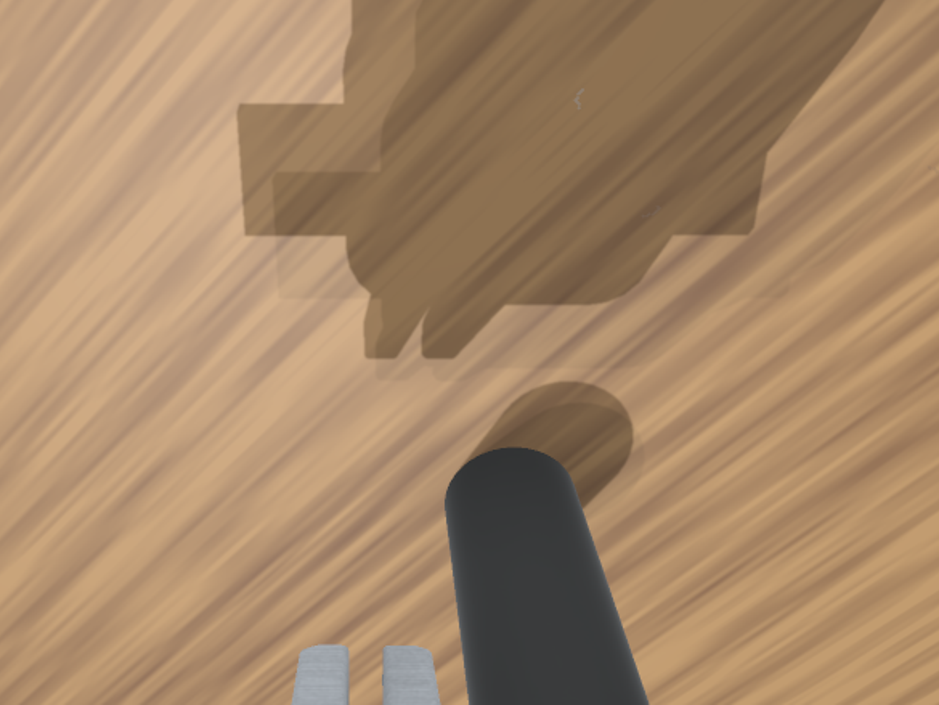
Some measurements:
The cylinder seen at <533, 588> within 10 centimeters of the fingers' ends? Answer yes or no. yes
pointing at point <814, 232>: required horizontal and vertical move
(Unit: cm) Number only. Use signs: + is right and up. (+8.7, +4.4)
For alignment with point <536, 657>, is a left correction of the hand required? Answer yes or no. no
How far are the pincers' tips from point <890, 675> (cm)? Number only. 16.6
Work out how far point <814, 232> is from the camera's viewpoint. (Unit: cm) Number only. 17.8
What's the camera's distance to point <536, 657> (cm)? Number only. 14.7
